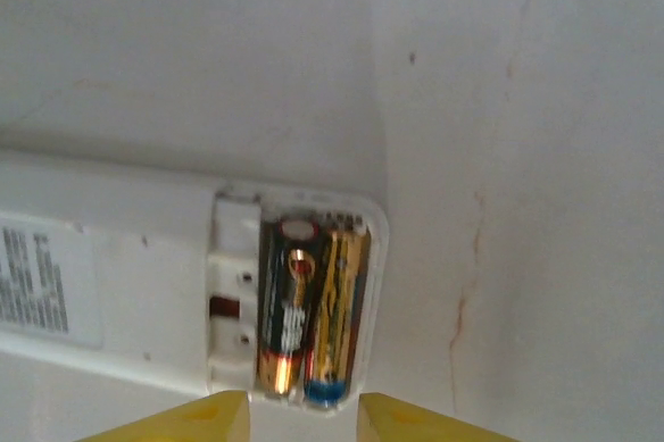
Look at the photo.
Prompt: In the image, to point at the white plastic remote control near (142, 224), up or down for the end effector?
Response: up

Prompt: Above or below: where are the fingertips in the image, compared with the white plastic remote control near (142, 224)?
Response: below

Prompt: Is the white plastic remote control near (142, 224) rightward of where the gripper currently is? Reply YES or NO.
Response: NO

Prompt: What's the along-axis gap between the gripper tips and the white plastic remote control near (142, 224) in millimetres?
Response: 17

